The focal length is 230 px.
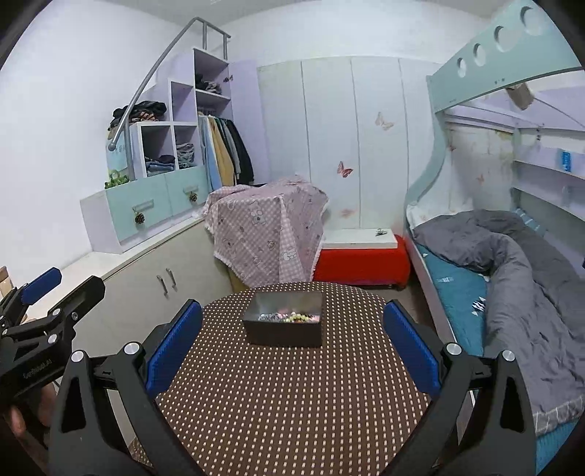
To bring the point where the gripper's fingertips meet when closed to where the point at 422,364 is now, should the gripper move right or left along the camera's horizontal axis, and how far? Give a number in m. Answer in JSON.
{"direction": "right", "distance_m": 0.049}

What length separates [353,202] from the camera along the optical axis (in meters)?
1.75

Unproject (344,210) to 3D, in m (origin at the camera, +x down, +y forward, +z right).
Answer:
(-0.233, 1.794, 0.436)

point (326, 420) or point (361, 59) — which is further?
point (361, 59)

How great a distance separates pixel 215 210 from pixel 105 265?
695 millimetres

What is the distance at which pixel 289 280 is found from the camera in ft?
3.83

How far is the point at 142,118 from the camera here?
0.86 m

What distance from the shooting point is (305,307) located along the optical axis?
1.497 ft

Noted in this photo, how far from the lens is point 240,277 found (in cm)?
136.0

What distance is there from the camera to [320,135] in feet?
5.32

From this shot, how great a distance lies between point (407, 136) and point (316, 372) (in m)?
1.72

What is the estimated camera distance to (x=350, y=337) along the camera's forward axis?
0.39 meters

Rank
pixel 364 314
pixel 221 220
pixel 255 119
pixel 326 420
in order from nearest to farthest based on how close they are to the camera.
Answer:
pixel 326 420 → pixel 364 314 → pixel 221 220 → pixel 255 119

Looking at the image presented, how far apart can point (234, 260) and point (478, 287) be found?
4.447ft

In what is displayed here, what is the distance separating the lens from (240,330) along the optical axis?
1.457 feet

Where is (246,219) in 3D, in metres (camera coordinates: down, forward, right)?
(-0.110, 1.224, -0.246)

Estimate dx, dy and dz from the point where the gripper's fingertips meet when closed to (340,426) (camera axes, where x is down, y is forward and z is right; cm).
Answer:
(21.9, 9.6, 6.6)

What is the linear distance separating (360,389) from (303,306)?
213 mm

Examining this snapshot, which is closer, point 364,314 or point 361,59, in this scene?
point 364,314

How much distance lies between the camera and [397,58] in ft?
3.93

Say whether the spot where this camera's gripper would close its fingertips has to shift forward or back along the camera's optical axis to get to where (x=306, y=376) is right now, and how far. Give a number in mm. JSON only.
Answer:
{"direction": "forward", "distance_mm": 193}

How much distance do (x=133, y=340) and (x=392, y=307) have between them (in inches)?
39.57

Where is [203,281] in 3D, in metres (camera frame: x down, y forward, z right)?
(0.241, 1.203, -0.495)

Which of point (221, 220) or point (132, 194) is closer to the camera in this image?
point (132, 194)

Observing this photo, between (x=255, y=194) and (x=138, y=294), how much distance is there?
2.755 ft

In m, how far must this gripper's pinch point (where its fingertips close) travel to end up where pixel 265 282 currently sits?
1.20

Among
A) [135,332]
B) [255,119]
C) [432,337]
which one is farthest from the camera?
[255,119]
